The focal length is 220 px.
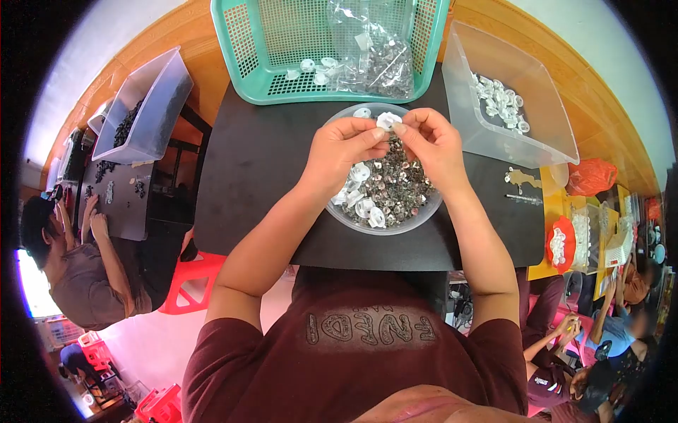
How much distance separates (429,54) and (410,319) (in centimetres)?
43.6

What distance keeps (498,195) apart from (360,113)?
0.327m

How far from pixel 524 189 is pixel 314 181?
1.511ft

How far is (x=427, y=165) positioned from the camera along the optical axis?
252 millimetres

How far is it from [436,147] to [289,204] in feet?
0.657

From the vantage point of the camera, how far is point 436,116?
0.236 m

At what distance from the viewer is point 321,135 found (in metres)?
0.262

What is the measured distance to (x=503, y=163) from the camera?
15.08 inches

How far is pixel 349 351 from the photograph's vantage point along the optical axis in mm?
221

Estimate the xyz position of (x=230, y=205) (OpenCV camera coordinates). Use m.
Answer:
(-0.236, -0.025, 0.377)

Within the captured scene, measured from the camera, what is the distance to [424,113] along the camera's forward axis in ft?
0.790

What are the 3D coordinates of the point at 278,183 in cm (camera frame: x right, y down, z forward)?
(-13.4, -6.4, 37.8)

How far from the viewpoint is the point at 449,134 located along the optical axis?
240mm

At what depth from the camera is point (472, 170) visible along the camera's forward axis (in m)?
0.381

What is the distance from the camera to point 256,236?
0.290m

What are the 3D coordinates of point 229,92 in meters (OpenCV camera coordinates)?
(-0.292, -0.304, 0.396)
